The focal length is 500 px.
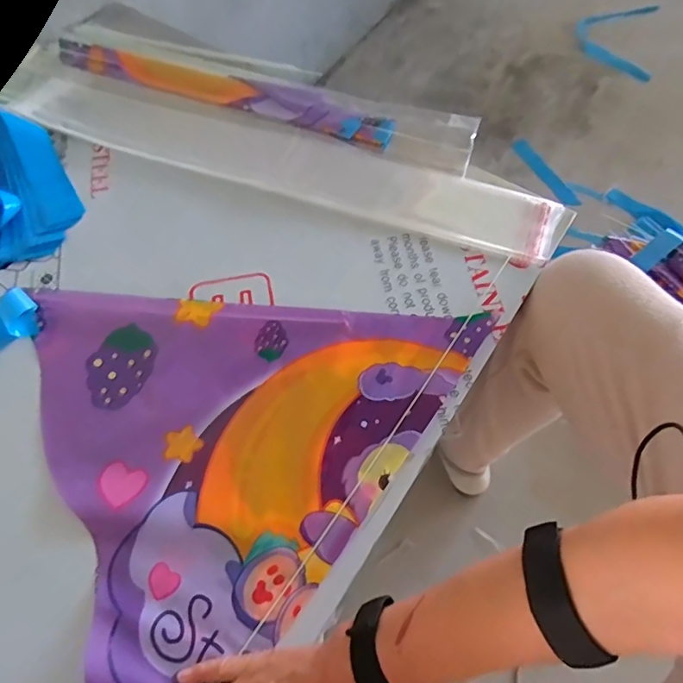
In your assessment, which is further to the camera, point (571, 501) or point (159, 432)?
point (571, 501)

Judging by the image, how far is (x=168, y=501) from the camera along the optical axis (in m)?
0.457

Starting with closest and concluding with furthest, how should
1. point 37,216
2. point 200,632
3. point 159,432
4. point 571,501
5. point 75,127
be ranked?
point 200,632
point 159,432
point 37,216
point 75,127
point 571,501

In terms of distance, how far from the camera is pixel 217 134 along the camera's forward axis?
0.656 m

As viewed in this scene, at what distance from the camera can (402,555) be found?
81.8 cm

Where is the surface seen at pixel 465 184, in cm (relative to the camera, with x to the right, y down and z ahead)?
(15.1, -19.2, 60.9)

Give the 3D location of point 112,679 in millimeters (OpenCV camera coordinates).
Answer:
(-180, 266, 392)

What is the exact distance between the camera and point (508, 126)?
121.7cm

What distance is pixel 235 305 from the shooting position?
54.9 centimetres

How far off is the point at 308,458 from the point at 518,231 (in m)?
0.352

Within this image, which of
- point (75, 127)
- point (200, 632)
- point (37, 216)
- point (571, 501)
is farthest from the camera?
point (571, 501)

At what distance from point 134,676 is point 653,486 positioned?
18.11 inches

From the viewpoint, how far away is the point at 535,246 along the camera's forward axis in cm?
57.0

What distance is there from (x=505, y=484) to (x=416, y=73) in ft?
3.312

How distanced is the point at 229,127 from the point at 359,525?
521mm

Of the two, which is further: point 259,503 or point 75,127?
point 75,127

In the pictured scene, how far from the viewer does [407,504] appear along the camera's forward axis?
33.38 inches

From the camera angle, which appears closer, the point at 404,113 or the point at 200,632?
the point at 200,632

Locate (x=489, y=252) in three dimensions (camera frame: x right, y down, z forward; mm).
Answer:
(169, -102, 571)

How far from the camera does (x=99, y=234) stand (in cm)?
60.3

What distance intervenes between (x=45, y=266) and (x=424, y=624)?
0.546m

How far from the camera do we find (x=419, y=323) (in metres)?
0.535

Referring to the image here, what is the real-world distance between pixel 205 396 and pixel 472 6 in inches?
54.58
